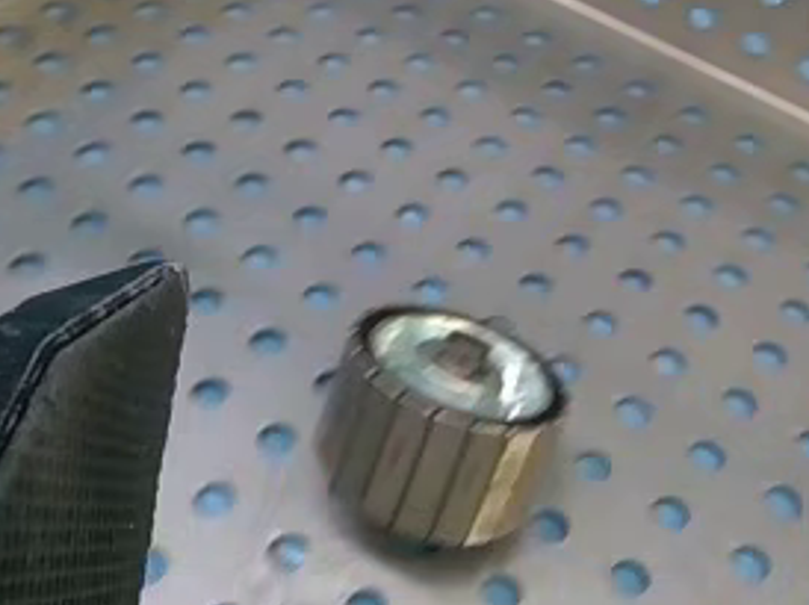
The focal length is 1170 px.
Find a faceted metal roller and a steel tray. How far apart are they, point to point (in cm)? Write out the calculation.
Faceted metal roller: pixel (441, 408), depth ≈ 16.7 cm
Steel tray: pixel (287, 25), depth ≈ 28.5 cm
Gap across the image ≈ 8.0 cm
Depth gap = 28.5 - 16.7 = 11.8 cm
Straight-line distance = √(gap across the image² + depth gap²) = √(8.0² + 11.8²) = 14.3 cm
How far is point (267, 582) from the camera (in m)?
0.177
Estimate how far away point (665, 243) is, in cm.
25.2
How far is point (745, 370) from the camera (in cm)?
22.5
